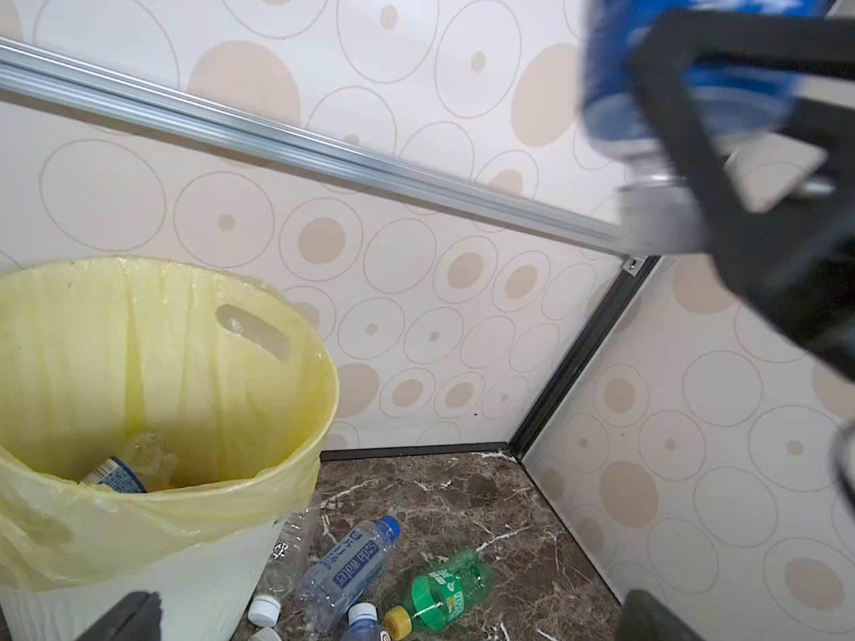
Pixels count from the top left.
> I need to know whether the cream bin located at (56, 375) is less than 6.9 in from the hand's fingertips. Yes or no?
no
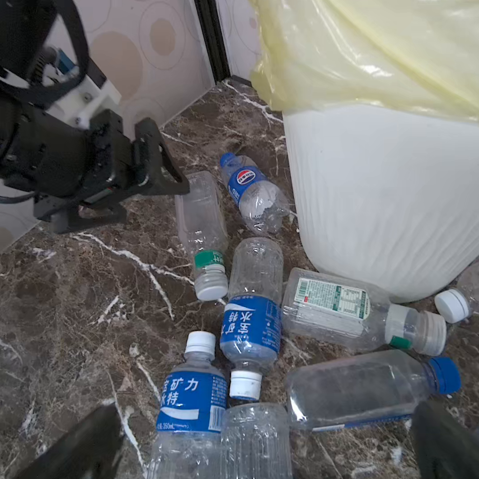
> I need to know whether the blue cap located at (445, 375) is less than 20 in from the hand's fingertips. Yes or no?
yes
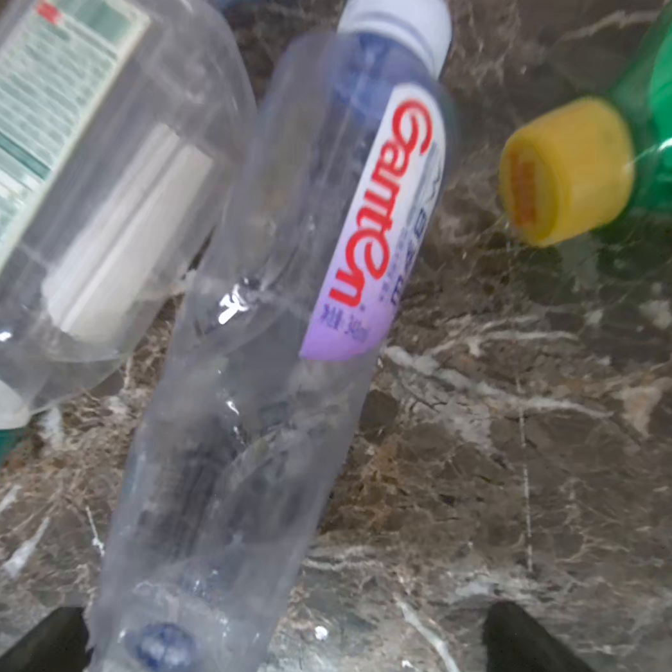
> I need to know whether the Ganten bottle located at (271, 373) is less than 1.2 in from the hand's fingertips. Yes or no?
no
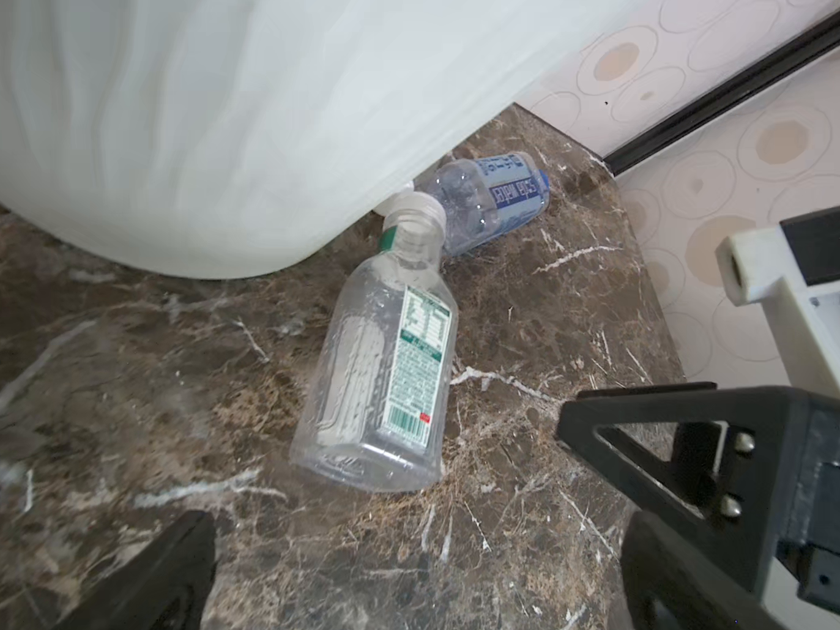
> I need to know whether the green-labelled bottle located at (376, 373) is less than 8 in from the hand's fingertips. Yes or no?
yes
